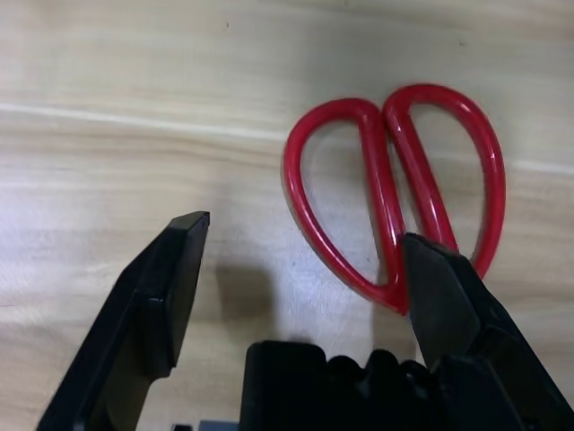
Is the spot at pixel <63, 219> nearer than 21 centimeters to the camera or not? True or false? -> True.
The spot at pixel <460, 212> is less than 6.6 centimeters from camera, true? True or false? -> False.
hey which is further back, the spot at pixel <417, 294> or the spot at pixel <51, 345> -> The spot at pixel <51, 345>.
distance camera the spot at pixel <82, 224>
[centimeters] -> 13.7 centimeters.
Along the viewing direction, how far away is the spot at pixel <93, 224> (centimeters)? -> 13.7 centimeters.
